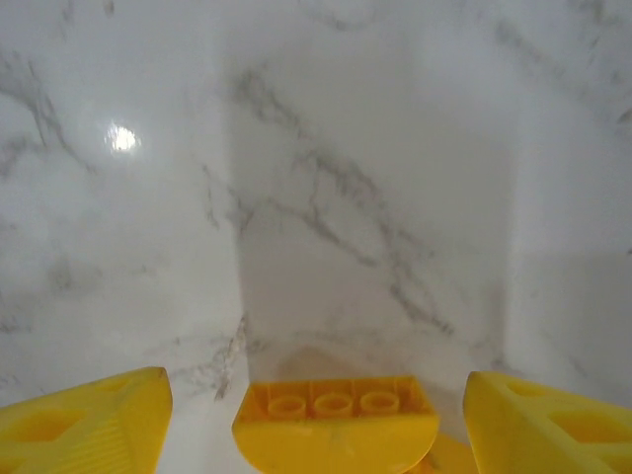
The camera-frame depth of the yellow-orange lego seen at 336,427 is 11.8 centimeters.
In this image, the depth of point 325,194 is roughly 14.6 centimeters.
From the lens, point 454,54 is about 14.3 centimeters away.
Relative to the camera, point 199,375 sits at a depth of 15.1 centimeters.
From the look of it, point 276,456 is 11.9 centimeters from the camera.
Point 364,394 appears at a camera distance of 14.0 centimeters.
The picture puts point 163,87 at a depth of 14.5 centimeters.
